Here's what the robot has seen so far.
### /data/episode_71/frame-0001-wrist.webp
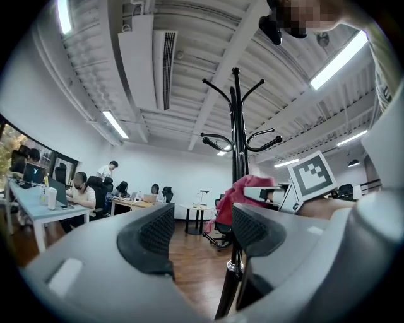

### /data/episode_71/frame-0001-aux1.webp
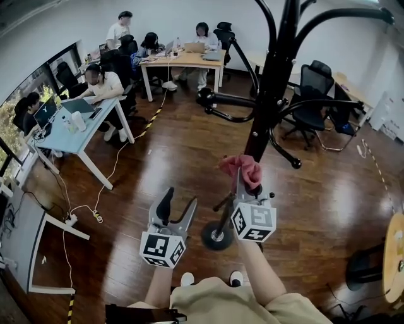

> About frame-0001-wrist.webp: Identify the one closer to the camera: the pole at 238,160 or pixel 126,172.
the pole at 238,160
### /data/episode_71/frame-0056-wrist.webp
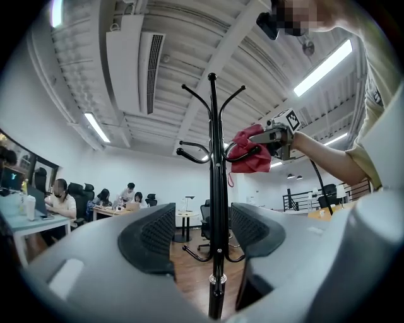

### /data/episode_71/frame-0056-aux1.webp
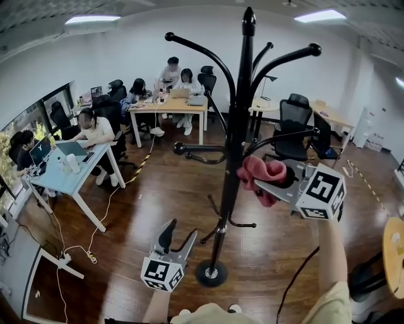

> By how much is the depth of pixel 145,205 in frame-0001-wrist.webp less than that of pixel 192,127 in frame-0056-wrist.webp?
0.85 meters
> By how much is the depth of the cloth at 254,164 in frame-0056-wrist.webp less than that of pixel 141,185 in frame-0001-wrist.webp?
2.58 meters
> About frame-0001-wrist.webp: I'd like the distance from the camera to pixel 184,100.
1.81 meters
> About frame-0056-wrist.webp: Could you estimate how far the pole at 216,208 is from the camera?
0.24 meters
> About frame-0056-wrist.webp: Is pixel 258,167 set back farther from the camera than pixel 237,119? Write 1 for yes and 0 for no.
0
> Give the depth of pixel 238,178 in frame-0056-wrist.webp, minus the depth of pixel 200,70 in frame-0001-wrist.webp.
2.96 meters
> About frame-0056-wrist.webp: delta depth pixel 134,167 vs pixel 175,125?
0.39 meters
